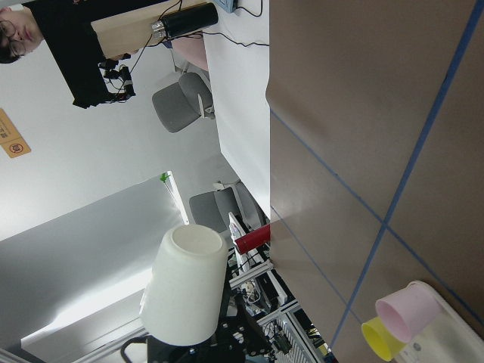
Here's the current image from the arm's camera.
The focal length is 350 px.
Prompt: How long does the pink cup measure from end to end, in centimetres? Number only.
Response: 9.9

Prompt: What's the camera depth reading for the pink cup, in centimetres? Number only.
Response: 55.4

